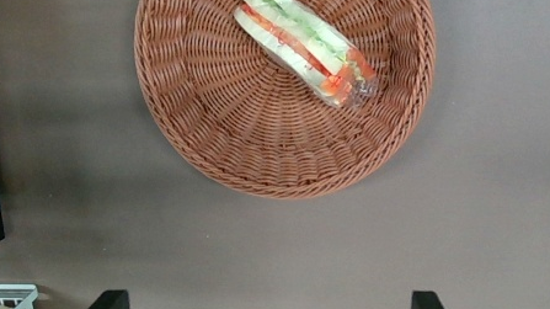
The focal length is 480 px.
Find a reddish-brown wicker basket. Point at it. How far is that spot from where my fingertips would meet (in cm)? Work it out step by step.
Where the fingertips would meet: pixel (274, 298), depth ~ 16.3 cm
Reddish-brown wicker basket: pixel (236, 113), depth ~ 52.6 cm
Ahead = object depth - fingertip depth = 52.6 - 16.3 = 36.3 cm
Right of the fingertips ~ -6.8 cm
Down from the fingertips ~ -8.7 cm
Total distance = sqrt(ahead**2 + right**2 + down**2) = sqrt(36.3**2 + (-6.8)**2 + (-8.7)**2) = 37.9 cm
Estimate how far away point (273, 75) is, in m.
0.511
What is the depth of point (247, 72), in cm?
51.2
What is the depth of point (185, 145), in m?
0.491
